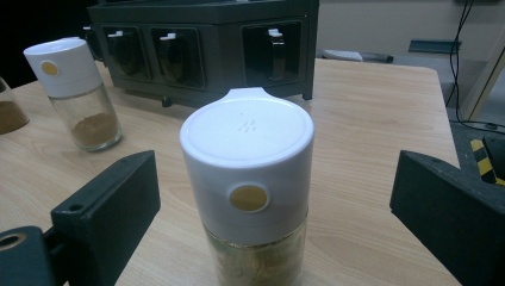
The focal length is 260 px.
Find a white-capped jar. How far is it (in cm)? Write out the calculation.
Position in the image: (60, 58)
Opposite edges: (52, 105), (101, 81)
Apparent size = √((101 − 52)² + (105 − 81)²) = 55 px
True size ≈ 6.1 cm
Distance from the camera = focal length × true size ÷ apparent size = 260 × 6.1 ÷ 55 = 28.8 cm
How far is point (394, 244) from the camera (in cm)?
20.4
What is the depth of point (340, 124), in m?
0.359
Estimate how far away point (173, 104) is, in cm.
45.0
